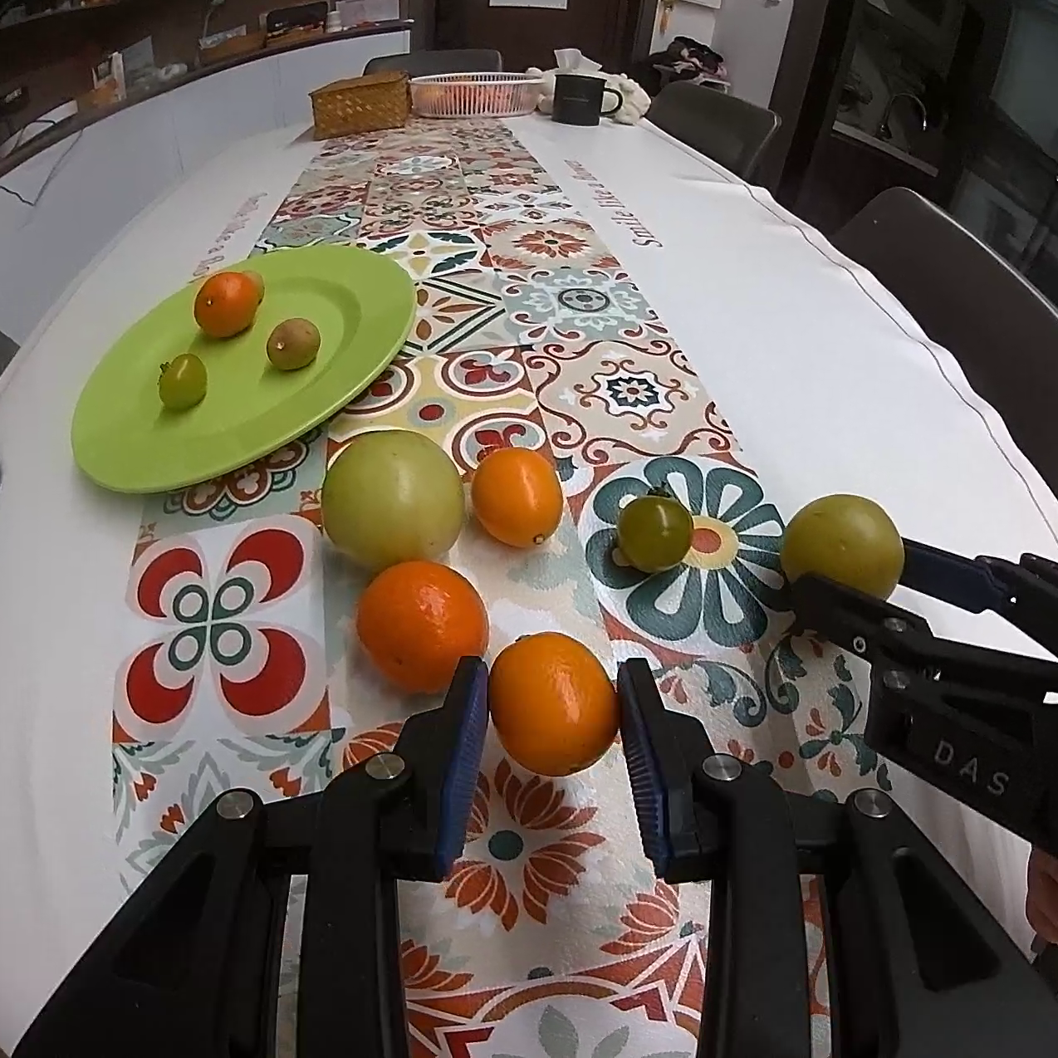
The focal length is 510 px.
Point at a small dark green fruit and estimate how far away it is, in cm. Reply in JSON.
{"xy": [656, 533], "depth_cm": 17.4}
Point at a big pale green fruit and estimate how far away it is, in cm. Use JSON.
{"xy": [393, 498], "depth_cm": 14.9}
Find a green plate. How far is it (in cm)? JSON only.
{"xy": [144, 444], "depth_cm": 19.3}
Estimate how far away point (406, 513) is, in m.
0.151
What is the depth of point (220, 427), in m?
0.207
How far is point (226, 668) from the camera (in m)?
0.153
